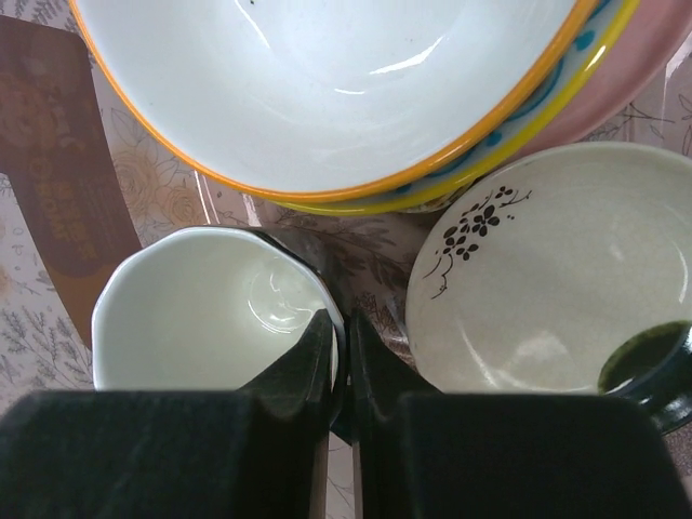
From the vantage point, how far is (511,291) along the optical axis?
0.675 ft

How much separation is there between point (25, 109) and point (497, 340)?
231mm

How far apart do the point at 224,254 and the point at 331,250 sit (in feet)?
0.294

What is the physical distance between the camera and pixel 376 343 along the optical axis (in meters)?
0.107

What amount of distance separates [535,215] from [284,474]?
0.177 metres

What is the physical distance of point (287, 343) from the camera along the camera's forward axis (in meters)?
0.185

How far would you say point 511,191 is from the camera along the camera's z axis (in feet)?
0.607

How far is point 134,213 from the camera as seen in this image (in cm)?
26.4

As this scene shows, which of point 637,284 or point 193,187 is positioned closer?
point 637,284

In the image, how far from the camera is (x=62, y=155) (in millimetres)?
181

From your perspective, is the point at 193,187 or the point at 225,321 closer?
the point at 225,321

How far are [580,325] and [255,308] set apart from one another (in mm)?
154

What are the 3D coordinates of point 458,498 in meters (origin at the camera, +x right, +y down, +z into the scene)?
(0.008, 0.016, 0.029)

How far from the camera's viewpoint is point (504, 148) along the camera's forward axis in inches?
3.19

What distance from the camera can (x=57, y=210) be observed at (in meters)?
0.178

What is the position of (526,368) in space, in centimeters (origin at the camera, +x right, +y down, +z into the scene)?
(9.1, 5.3, 21.4)

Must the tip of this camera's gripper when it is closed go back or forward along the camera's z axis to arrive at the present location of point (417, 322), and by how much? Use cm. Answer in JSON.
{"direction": "forward", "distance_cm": 5.9}

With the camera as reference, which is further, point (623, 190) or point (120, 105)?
point (120, 105)

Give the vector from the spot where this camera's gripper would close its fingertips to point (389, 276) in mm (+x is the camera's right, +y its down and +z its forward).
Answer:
(25, -13, 86)

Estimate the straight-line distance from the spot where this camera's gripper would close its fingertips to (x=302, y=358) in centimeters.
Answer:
5.4

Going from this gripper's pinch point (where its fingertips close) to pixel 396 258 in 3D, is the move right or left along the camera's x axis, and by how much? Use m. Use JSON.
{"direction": "right", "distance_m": 0.029}

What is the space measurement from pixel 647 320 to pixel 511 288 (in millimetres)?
64

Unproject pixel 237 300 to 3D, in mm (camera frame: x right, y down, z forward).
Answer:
(-46, 15, 178)

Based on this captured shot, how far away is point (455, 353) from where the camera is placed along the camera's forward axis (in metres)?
0.215
